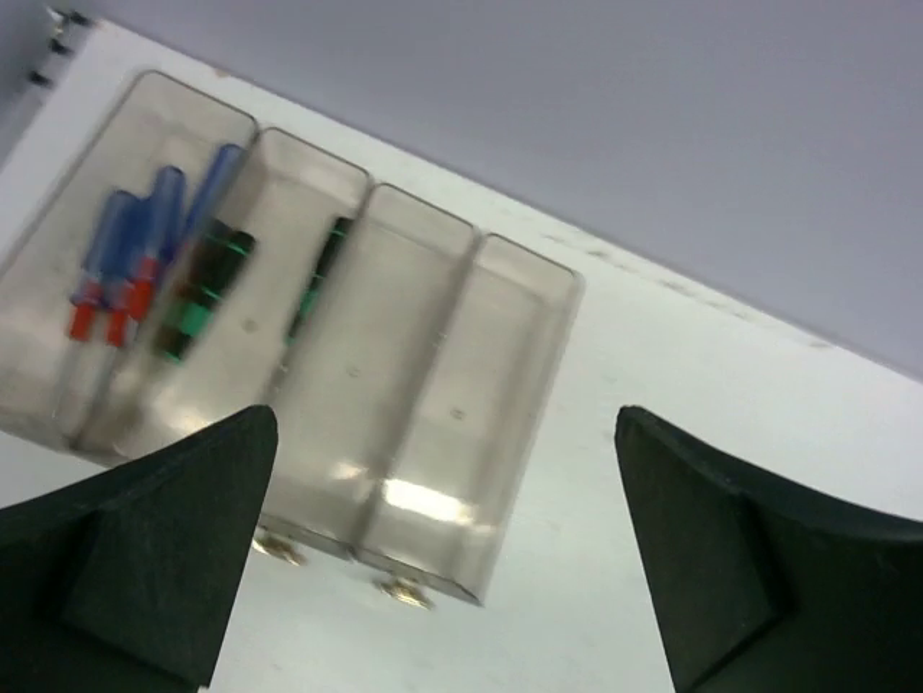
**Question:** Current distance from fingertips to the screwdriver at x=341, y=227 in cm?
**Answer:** Roughly 30.1 centimetres.

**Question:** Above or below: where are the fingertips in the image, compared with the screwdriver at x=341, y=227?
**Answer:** Below.

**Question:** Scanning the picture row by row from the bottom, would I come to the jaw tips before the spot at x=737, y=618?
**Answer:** No.

